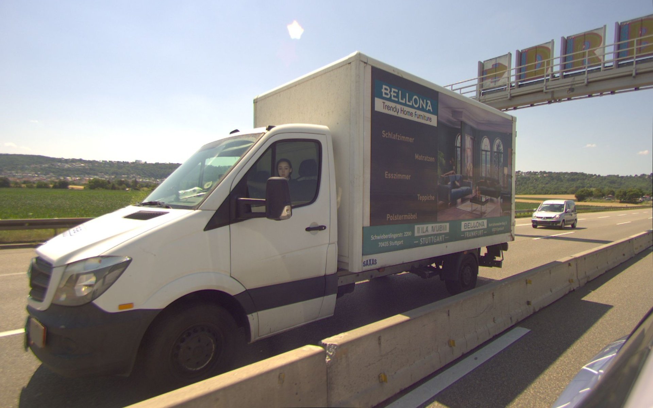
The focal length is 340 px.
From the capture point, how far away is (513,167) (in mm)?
6131

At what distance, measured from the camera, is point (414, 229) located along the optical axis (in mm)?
4138

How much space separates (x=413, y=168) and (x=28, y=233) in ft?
39.5

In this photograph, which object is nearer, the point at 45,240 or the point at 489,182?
the point at 489,182

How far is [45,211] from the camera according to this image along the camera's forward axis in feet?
122

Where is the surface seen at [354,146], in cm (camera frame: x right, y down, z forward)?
(37, -59, 382)

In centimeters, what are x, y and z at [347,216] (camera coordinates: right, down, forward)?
(27, 17, 362)

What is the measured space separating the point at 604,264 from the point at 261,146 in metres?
7.81

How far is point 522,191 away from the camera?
6.17 m

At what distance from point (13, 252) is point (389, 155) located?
416 inches

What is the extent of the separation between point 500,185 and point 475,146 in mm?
1094

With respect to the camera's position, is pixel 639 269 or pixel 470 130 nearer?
pixel 470 130

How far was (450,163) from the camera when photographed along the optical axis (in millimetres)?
4688

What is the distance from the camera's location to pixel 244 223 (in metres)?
2.88

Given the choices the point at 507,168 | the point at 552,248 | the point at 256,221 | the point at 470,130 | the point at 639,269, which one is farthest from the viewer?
the point at 552,248

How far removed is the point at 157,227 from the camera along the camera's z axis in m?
3.22

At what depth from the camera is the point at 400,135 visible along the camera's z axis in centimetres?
397

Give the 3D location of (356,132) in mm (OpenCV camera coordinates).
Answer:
(397, -745, 3880)

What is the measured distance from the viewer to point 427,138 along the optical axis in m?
4.32

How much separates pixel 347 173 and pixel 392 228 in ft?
2.65

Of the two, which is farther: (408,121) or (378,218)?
(408,121)

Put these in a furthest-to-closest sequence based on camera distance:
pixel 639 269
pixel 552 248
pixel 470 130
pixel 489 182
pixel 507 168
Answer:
pixel 552 248 → pixel 639 269 → pixel 507 168 → pixel 489 182 → pixel 470 130

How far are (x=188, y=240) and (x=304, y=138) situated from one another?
1.47 meters
